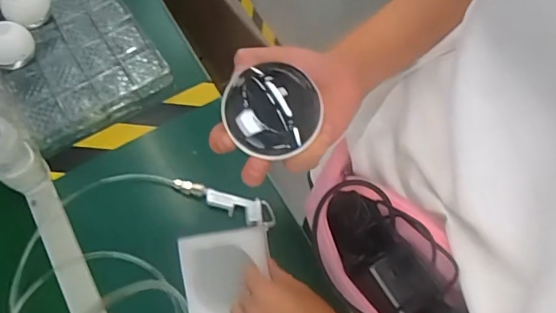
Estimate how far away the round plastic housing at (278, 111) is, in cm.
36.1
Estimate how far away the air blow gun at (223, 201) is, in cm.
72.9
